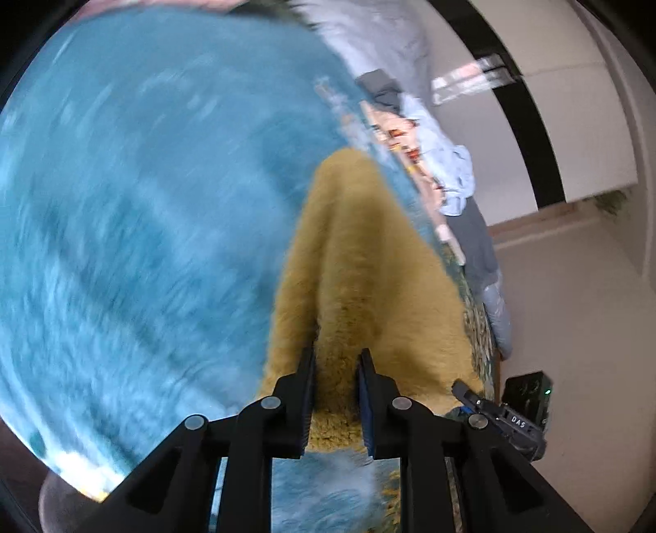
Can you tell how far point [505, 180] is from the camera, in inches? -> approx. 56.4 in
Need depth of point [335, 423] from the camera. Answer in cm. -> approx. 10.7 cm
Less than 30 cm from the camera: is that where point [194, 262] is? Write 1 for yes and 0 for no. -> 1
